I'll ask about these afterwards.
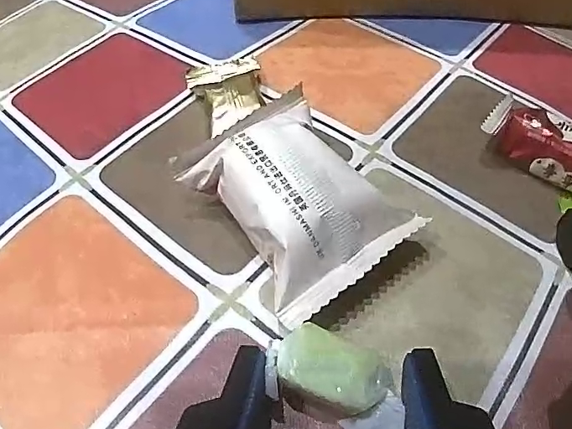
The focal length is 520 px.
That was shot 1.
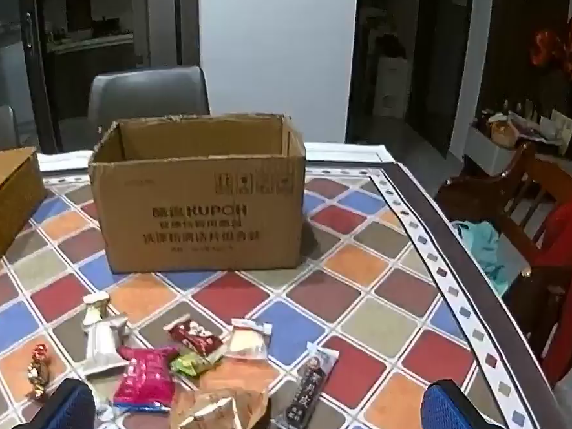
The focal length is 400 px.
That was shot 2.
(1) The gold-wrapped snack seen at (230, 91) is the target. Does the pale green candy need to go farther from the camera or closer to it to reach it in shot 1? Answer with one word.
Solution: Farther
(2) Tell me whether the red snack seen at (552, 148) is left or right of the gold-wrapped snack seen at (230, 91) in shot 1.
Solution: Right
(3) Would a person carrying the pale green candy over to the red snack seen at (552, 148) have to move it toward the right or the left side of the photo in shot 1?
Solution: Right
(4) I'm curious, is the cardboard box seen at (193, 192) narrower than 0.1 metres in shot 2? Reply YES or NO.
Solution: NO
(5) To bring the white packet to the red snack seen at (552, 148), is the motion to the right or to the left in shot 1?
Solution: Right
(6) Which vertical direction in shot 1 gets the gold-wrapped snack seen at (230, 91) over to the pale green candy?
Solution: Down
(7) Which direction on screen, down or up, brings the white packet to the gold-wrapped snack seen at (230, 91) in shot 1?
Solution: Up
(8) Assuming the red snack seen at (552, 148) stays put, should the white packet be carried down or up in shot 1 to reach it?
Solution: Up
